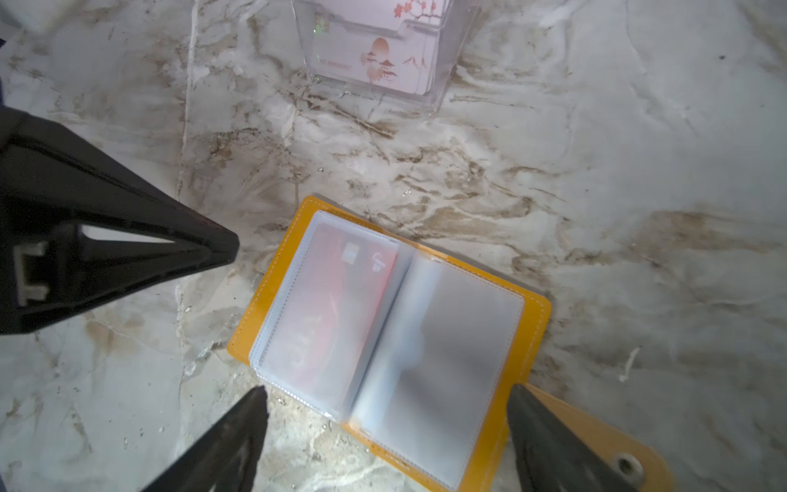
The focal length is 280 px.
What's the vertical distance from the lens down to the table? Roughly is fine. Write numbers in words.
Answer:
Six inches.
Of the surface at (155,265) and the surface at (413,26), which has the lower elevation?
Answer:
The surface at (413,26).
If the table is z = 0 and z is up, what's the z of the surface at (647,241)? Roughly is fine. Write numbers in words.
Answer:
Zero inches.
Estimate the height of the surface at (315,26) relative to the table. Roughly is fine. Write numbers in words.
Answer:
One inch.
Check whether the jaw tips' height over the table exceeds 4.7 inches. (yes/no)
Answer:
No.
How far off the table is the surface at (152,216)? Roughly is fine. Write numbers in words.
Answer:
Three inches.
